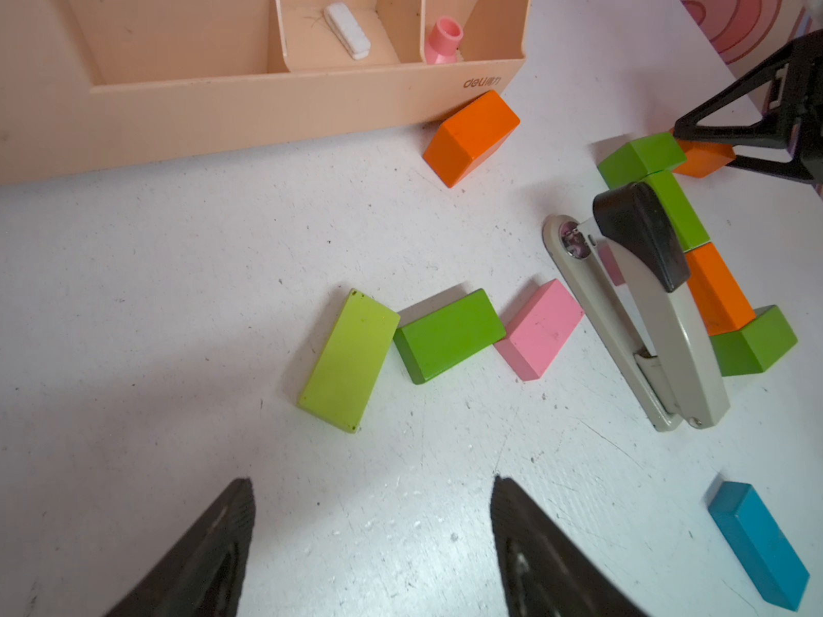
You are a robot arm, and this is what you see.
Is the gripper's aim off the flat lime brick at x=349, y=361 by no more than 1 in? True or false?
True
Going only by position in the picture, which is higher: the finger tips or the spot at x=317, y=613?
In the picture, the finger tips appear higher than the spot at x=317, y=613.
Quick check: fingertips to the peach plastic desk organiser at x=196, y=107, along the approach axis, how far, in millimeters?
113 mm more.
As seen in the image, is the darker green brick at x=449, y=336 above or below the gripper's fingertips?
In the image, the darker green brick at x=449, y=336 is above the gripper's fingertips.
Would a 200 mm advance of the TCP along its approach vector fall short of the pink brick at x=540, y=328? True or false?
False
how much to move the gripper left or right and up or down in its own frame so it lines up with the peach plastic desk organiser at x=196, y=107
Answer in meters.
Move 0.078 m left and 0.092 m up.
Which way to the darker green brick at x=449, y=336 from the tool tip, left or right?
Right, as far as I can tell.
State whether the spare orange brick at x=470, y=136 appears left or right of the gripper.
Right!
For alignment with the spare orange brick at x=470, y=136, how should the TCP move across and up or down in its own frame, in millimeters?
You'd move 62 mm right and 78 mm up.
